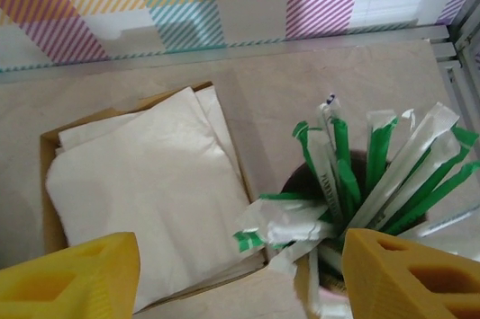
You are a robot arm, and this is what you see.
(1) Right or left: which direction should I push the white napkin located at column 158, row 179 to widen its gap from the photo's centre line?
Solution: left
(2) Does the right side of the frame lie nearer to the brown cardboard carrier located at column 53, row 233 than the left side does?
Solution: no
